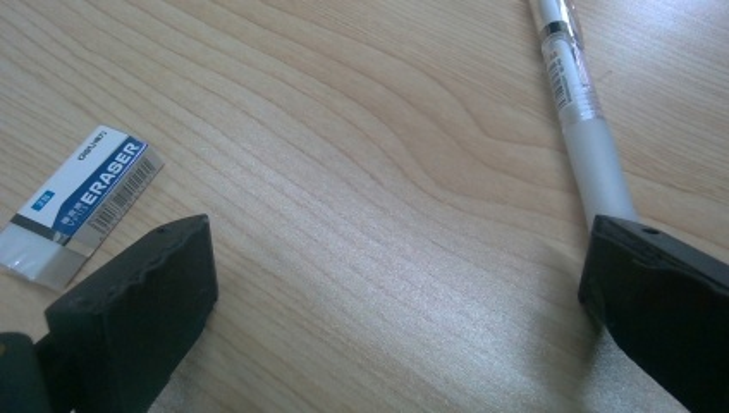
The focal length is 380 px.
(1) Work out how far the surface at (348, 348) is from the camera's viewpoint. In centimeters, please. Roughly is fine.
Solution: 9cm
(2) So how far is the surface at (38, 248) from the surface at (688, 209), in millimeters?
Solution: 175mm
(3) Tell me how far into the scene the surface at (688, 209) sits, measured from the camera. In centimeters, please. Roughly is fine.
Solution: 11cm
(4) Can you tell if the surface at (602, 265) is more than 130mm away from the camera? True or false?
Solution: False
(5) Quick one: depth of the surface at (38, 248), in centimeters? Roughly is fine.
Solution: 9cm
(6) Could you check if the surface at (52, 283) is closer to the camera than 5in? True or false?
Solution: True
